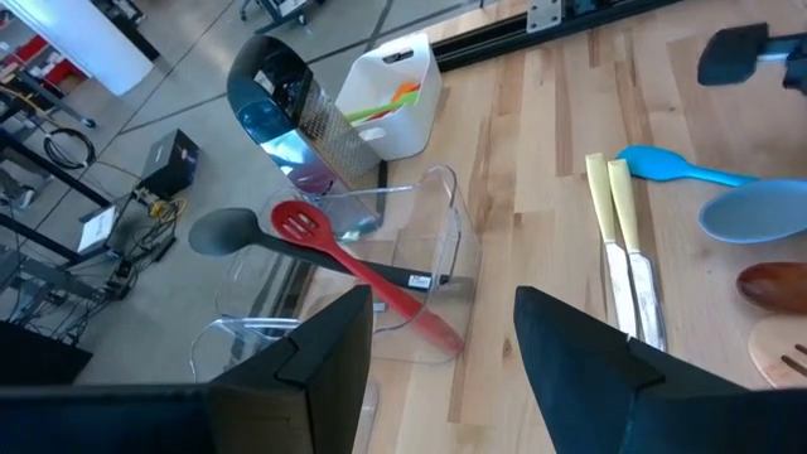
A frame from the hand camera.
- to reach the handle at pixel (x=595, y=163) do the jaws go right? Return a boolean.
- true
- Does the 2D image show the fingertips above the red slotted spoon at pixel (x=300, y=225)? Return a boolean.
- false
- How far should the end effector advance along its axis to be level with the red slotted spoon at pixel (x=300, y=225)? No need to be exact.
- approx. 36 centimetres
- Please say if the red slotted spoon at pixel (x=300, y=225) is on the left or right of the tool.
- left
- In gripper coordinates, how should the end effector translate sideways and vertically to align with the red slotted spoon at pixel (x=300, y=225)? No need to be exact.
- 14 centimetres to the left and 10 centimetres down
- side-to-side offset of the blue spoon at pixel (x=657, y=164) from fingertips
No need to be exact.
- 24 centimetres to the right
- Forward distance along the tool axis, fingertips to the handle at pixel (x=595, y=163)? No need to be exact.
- approx. 33 centimetres
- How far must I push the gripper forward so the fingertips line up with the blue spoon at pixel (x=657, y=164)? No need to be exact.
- approx. 30 centimetres
